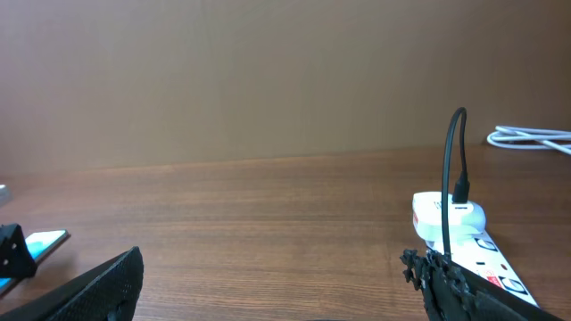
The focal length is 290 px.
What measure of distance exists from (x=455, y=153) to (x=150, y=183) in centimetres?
62.4

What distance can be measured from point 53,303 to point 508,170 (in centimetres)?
59.0

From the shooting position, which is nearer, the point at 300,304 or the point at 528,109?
the point at 300,304

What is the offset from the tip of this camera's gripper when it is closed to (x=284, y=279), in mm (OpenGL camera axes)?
(2, -103, -236)

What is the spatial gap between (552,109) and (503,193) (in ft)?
0.826

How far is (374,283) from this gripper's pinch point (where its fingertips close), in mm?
256

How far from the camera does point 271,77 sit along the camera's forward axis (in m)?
0.580

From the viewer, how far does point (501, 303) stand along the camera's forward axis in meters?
0.062

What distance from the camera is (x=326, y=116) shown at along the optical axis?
59.9cm

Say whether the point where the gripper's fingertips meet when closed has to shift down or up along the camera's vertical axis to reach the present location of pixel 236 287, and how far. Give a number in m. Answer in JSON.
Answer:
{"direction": "down", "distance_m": 0.112}

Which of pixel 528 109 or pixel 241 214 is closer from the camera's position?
pixel 241 214

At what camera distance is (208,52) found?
0.575 m

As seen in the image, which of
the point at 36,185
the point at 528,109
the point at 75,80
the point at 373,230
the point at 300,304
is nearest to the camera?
the point at 300,304

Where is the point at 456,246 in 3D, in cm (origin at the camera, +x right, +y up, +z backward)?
(18.6, -9.3, -30.7)

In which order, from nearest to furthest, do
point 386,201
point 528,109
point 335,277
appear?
point 335,277, point 386,201, point 528,109

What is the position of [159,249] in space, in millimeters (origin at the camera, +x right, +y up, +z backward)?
(-176, -128, -411)

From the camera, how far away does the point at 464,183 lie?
0.317 m

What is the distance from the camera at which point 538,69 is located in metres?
0.507

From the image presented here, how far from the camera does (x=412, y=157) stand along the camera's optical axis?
56.2 centimetres

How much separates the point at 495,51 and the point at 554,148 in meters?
0.200

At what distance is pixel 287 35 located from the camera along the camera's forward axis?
21.30 inches

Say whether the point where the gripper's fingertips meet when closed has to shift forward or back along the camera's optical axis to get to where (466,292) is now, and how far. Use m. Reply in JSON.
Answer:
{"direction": "back", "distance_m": 0.023}

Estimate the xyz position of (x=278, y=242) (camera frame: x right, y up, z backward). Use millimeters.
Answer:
(-5, -112, -390)

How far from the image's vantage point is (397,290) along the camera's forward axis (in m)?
0.297

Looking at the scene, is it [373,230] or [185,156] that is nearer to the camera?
[373,230]

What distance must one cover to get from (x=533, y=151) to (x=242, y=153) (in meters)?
0.565

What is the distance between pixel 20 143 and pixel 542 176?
44.40 inches
